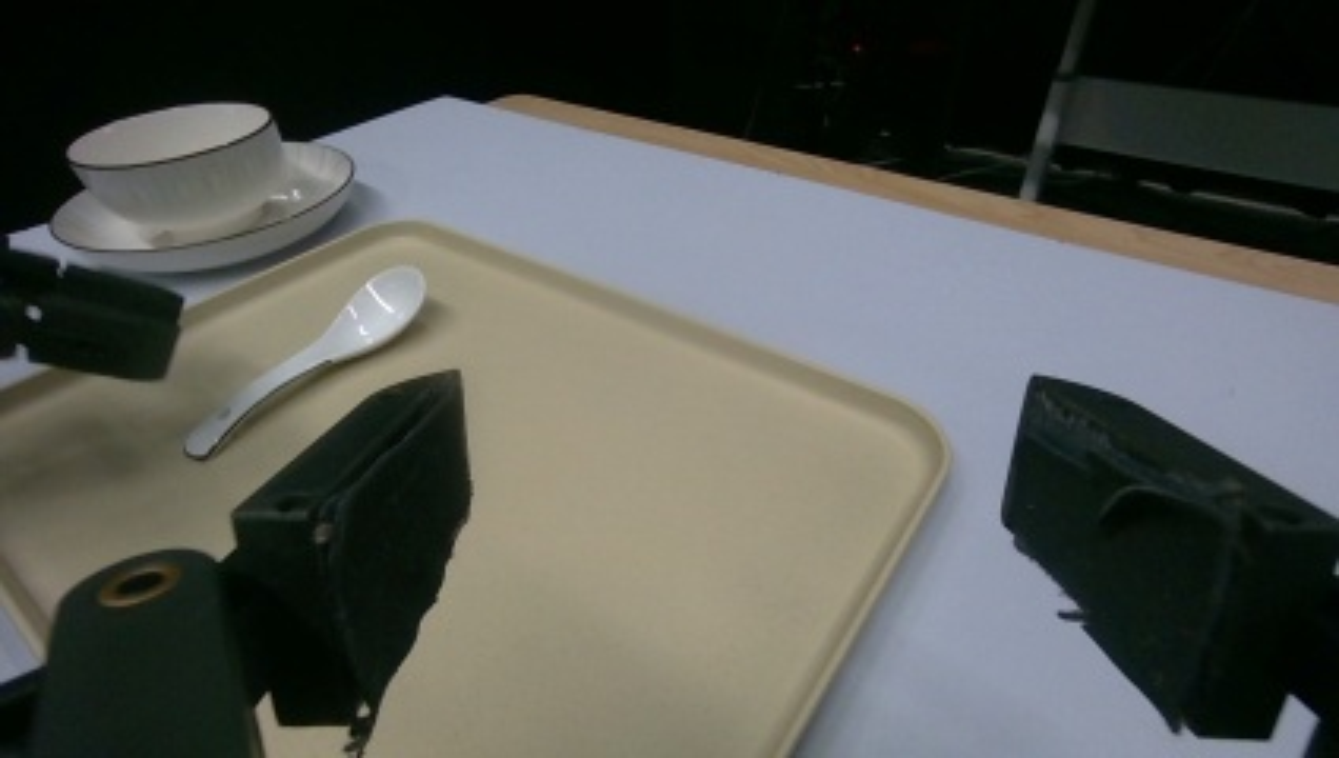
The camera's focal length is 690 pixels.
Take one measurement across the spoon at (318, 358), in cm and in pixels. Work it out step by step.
Physical size ~ 13.2 cm
Edge pixels: (197, 456), (422, 276)
Size in pixels = sqrt((422 - 197)**2 + (456 - 276)**2) = 288 px
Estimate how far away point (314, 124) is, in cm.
102.1
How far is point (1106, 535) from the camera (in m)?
0.073
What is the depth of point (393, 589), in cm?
7.3
